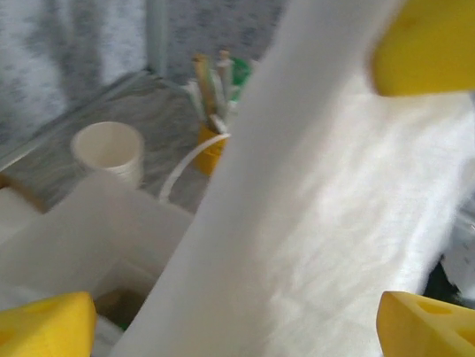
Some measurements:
the flat bag @ (x=297, y=235) gripper-relative location (mm; count right and up and forward as positive):
(20, 9, 24)
gripper tip distance to the lidless cream cup @ (x=107, y=150) (mm):
447
